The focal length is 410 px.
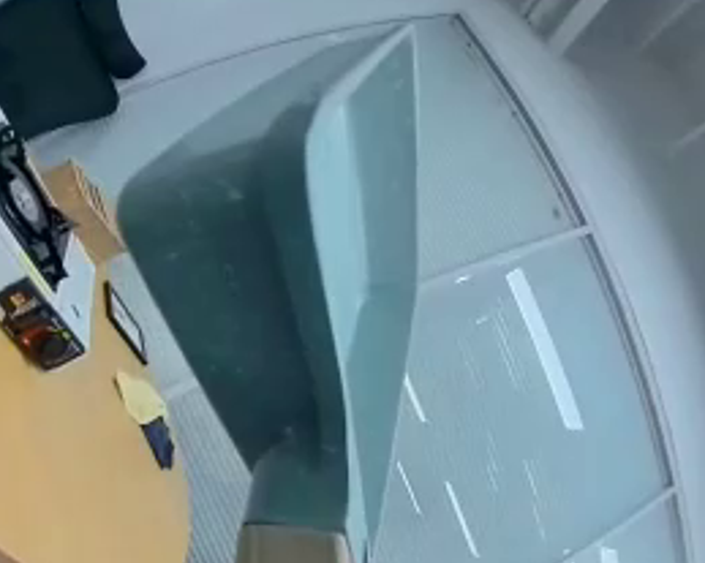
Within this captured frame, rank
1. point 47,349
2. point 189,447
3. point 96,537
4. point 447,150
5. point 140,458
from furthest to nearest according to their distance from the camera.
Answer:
point 447,150
point 189,447
point 140,458
point 47,349
point 96,537

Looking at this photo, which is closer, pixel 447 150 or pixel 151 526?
pixel 151 526

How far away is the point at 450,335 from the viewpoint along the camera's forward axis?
1.31m

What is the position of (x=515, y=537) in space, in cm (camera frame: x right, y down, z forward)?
(56.3, 79.2, 112.4)

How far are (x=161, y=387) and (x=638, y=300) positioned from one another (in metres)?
1.74

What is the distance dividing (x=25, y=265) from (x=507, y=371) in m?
1.30

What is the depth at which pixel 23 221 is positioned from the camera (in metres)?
0.45

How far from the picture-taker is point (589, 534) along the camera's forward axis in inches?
46.24

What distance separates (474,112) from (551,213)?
1.543ft

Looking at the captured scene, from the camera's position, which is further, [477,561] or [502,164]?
[502,164]

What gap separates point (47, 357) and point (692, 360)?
210.6 cm

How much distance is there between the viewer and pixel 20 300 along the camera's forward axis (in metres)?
0.42

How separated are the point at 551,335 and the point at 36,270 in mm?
1437

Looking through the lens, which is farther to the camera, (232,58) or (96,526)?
(232,58)

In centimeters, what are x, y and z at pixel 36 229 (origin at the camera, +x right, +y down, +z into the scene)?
(-40.6, -9.6, 48.0)

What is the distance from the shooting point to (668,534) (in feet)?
4.05

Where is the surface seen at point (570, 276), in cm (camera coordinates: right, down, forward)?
(78.7, -5.5, 147.6)

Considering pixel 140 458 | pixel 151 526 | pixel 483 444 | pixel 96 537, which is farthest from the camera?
pixel 483 444

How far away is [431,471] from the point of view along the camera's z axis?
115.0 centimetres

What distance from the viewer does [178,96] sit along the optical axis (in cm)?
143.9

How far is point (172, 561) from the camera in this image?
558mm

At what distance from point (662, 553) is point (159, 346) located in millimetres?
2035

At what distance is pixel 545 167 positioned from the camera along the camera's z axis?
160.9 cm
